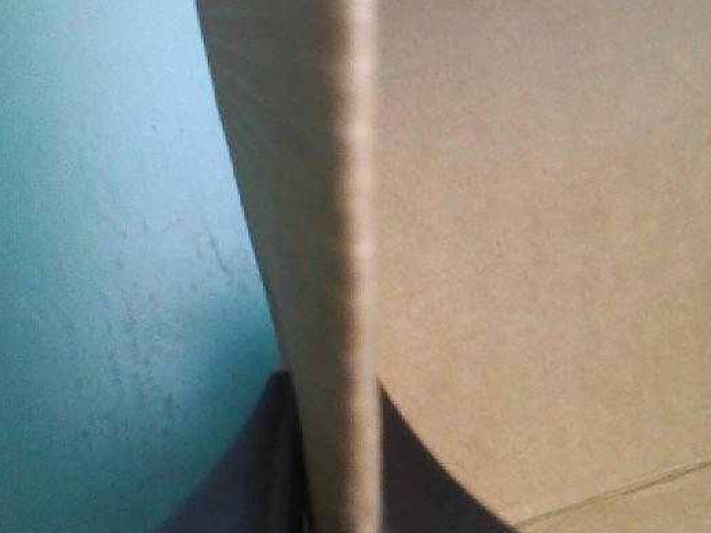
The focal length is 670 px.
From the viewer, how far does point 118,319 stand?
0.326m

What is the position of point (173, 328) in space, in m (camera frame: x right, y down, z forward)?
(-0.091, 0.031, 0.331)

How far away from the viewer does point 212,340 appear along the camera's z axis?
33.4cm

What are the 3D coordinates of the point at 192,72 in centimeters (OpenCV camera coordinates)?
(-9.1, -10.8, 36.4)

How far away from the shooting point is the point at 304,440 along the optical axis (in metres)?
0.095

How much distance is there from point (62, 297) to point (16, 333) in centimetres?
2.6

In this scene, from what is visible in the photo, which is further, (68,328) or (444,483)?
(68,328)

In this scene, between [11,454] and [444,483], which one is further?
[11,454]

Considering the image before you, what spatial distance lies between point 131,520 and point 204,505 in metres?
0.261

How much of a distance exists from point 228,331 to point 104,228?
0.271 ft

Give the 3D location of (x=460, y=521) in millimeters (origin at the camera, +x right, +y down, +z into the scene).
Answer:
(11, 27, 73)

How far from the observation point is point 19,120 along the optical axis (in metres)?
0.339

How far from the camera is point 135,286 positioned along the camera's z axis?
13.06 inches

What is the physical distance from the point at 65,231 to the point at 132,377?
8.2 centimetres

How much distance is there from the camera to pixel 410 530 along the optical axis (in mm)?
71

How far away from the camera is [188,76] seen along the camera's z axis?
1.192 feet

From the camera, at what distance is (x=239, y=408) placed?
32.9 centimetres

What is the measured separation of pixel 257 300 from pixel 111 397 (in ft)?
0.276

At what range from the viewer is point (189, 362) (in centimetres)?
32.9

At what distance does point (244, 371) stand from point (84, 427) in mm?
79

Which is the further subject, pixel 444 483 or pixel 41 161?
pixel 41 161
